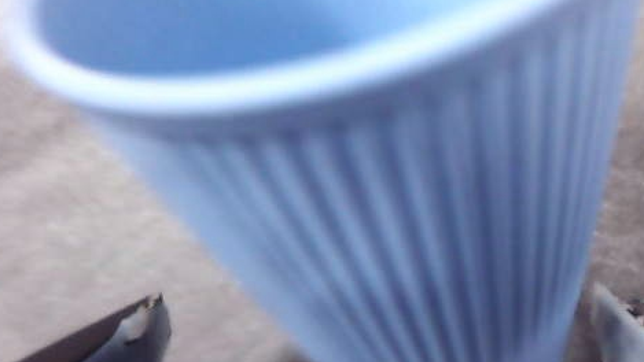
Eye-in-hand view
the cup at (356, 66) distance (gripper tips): 9 centimetres
